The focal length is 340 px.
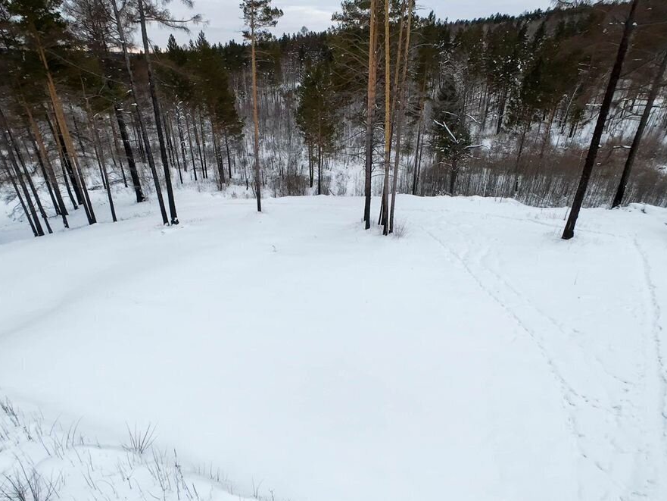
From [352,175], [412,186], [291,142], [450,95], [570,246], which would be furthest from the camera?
[291,142]

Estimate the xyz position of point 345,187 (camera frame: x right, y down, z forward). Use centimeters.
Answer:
(101, -577, 3114)

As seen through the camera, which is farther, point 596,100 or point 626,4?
point 596,100

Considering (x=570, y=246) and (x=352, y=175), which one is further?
(x=352, y=175)

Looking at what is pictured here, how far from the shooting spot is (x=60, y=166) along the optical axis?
20554mm

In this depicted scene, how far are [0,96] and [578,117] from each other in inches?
1619

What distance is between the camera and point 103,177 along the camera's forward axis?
84.5ft

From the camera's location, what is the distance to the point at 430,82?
25.6 m

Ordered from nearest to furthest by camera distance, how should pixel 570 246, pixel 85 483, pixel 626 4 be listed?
pixel 85 483 → pixel 626 4 → pixel 570 246

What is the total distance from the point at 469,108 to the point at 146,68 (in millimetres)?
43193

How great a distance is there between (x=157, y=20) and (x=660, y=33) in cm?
1500

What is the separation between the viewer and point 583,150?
2946 cm

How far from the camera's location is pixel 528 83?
30904mm

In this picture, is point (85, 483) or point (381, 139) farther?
point (381, 139)

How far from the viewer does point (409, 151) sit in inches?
731

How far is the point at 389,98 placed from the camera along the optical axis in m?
11.6

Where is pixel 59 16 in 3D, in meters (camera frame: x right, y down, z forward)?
(-11.04, -9.40, 13.28)

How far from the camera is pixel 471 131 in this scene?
1604 inches

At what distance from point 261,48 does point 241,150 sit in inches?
926

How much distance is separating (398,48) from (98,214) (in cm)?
1943

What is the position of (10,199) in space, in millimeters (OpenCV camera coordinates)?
(-16497, -2596, 16758)

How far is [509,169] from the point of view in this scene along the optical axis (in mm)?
28375

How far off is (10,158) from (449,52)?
4359 centimetres
